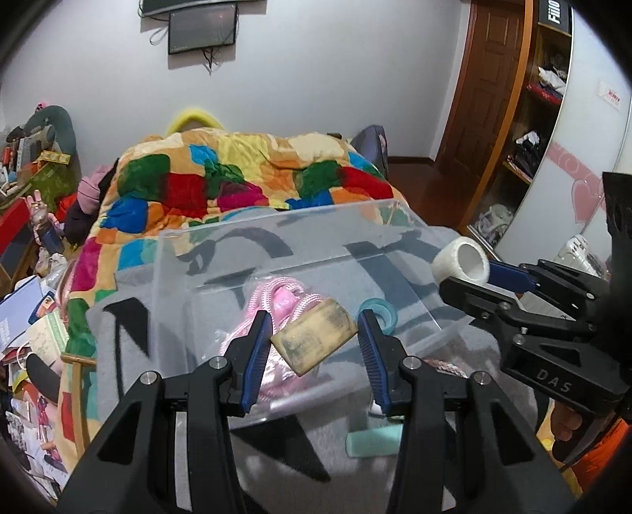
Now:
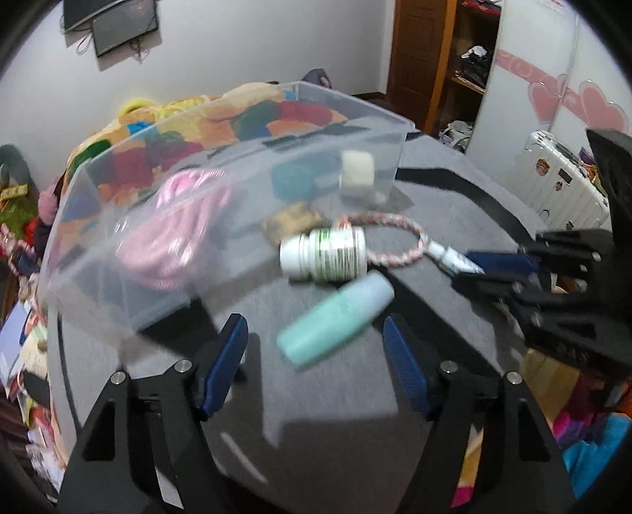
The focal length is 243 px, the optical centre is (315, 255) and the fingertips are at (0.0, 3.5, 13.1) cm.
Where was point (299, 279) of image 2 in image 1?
[377, 414]
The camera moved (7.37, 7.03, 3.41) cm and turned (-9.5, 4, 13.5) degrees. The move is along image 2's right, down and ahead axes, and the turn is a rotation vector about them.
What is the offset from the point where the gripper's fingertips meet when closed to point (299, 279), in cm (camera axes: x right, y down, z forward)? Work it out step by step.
Match in image 1: (377, 414)
Lens distortion: too large to triangulate
Depth by eye ≈ 15.3 cm
Right of the camera = (x − centre x) × depth / focal length = (299 − 315) × 15.3 / 243 = -1.0 cm
Down from the camera = (y − centre y) × depth / focal length = (279 − 255) × 15.3 / 243 = 1.5 cm
From the fingertips = (right, down, depth) − fingertips = (-1.0, 1.5, 15.3) − (0.0, 3.5, 13.1) = (-1.0, -2.0, 2.2) cm
Between the fingers? no
